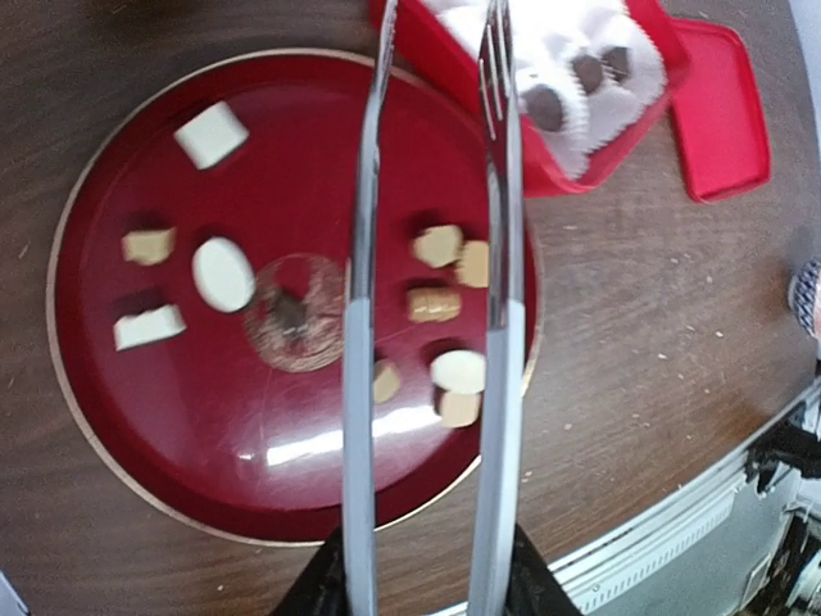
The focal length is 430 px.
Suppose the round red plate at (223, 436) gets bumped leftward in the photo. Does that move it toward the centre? no
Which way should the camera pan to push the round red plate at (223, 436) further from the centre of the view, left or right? right
